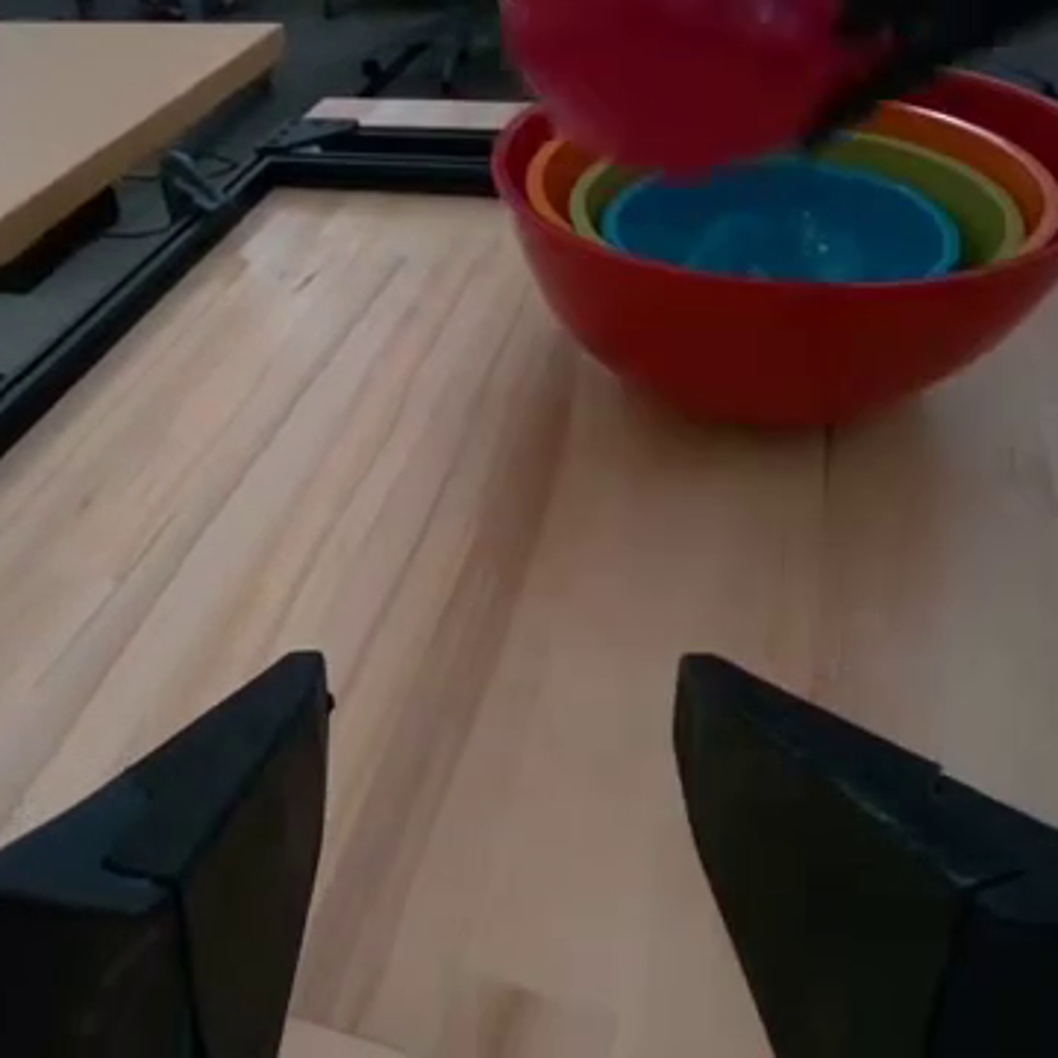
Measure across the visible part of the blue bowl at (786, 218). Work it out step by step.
Actual span ≈ 15.7 cm
Edges: (607, 208), (956, 227)
Span in the image = √((956 − 607)² + (227 − 208)²) = 350 px
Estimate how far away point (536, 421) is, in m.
0.472
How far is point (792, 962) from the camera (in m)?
0.081
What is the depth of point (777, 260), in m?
0.467
